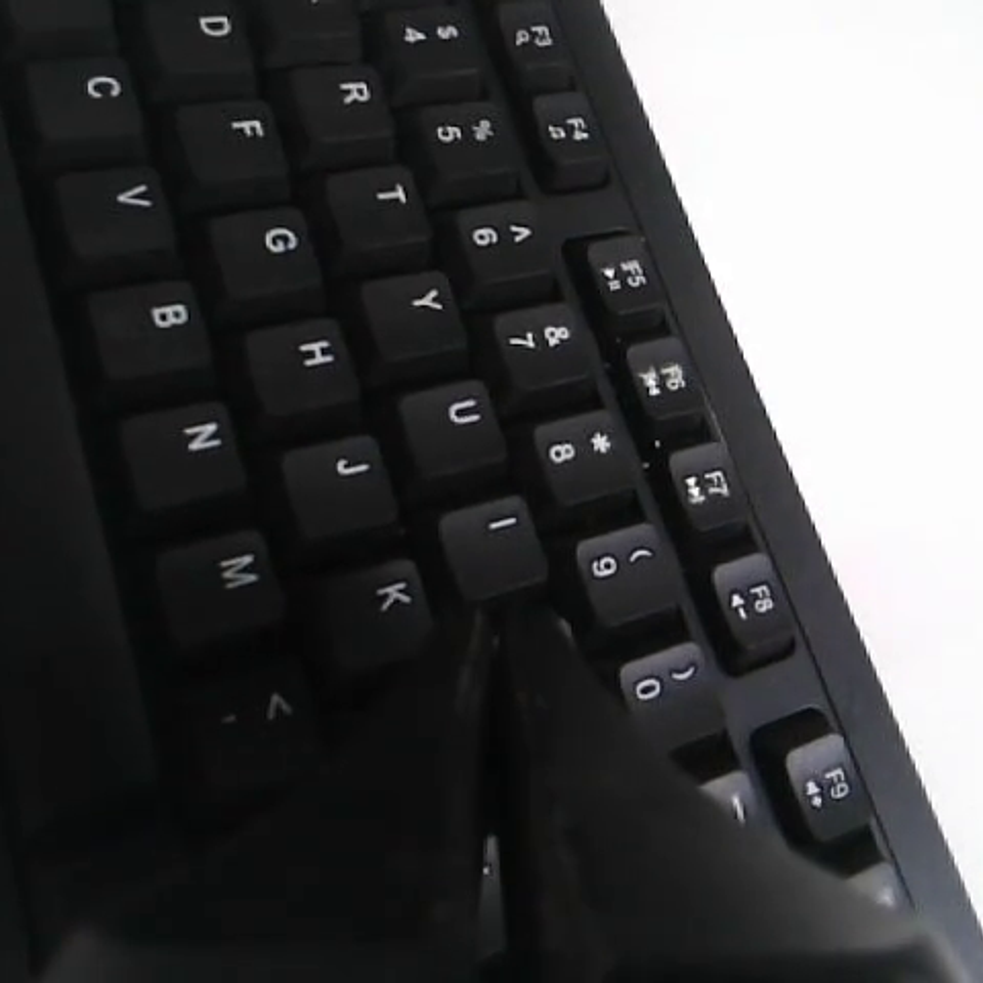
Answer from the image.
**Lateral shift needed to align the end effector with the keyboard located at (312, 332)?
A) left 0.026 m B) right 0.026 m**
A

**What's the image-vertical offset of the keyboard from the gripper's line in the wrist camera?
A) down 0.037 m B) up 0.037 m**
B

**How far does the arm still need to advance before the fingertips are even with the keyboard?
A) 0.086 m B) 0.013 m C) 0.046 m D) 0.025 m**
C

